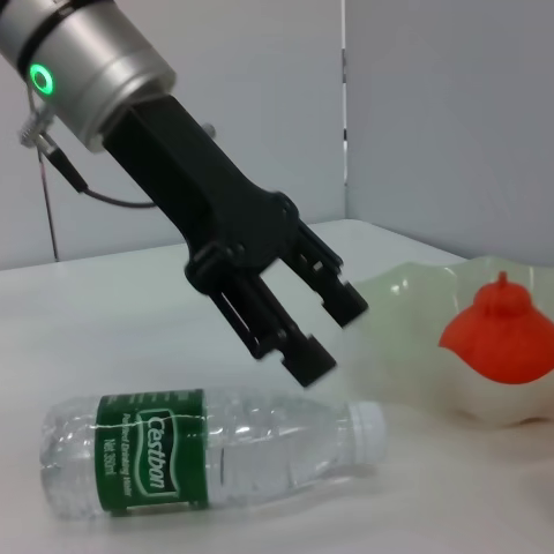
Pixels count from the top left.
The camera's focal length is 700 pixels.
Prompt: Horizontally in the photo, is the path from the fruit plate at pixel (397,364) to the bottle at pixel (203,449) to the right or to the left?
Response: left

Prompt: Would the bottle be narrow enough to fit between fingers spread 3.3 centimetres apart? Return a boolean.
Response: False

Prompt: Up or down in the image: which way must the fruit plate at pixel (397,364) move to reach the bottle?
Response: down

